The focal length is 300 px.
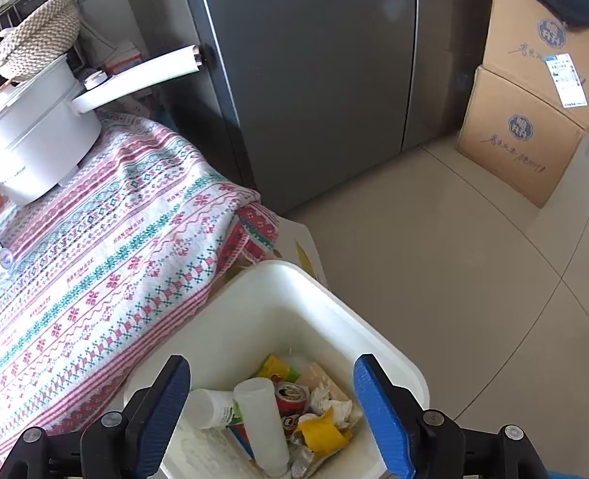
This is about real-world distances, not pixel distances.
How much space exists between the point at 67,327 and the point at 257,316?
21.7cm

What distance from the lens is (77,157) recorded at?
36.7 centimetres

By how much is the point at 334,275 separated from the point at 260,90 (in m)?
0.37

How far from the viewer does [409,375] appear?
0.734 feet

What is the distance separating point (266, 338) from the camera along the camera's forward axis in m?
0.41

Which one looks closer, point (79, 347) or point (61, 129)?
point (79, 347)

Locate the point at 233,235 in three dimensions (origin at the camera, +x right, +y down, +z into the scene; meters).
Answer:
(-0.053, -0.004, 0.257)

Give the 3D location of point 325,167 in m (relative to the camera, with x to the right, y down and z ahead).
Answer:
(0.064, -0.150, 0.602)

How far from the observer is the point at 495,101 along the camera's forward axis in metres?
0.60

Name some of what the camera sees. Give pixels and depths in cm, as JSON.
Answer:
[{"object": "white trash bin", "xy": [387, 344], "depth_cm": 23.7}, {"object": "grey fridge", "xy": [310, 54], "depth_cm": 40.1}, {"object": "yellow wrapper", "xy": [322, 433], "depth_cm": 31.0}, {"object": "red can", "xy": [290, 395], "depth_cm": 37.3}]

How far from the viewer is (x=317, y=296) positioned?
0.28 meters

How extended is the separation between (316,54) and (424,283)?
18.30 inches

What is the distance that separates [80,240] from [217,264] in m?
0.19

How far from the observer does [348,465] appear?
272mm

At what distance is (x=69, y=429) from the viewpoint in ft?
0.59

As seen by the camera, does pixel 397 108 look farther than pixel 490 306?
Yes

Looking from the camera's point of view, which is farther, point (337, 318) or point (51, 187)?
point (51, 187)

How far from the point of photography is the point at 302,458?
1.098 feet
